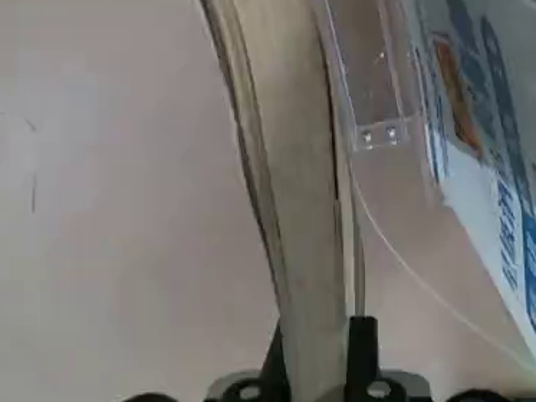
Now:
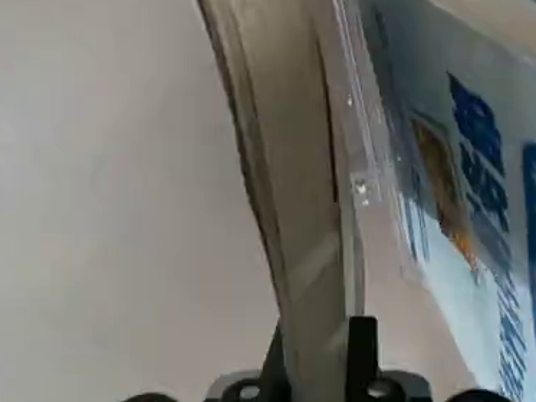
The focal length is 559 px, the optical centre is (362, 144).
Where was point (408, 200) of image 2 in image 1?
[432, 130]
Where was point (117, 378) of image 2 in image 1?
[166, 312]
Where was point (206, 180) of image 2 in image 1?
hidden
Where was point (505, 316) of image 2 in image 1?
[504, 178]
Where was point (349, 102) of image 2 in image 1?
[382, 56]
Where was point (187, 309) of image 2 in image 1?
[232, 247]
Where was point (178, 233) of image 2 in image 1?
[227, 174]
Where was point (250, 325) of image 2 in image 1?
hidden
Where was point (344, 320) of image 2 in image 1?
on the gripper
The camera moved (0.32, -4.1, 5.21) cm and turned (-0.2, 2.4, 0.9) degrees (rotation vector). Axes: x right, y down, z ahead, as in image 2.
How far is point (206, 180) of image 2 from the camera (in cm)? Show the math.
Same point in image 1: hidden, so can't triangulate
Depth by eye: about 39.3 cm
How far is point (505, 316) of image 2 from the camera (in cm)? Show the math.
Same point in image 1: (504, 178)
Lens distortion: small
Without the rotation = (504, 178) rotated by (0.2, -2.4, -0.9) degrees = (480, 174)
Disparity in y = 174 - 316 = -142 px
Pixels from centre = 174 - 144 = 30 px
Depth = (focal length * move down - pixels from centre * move ahead) / disparity = (559 * (-4.1) - 30 * 5.21) / (-142) = (-2291.9 - 156.3) / (-142) = -2448.2 / (-142) = 17.2 cm
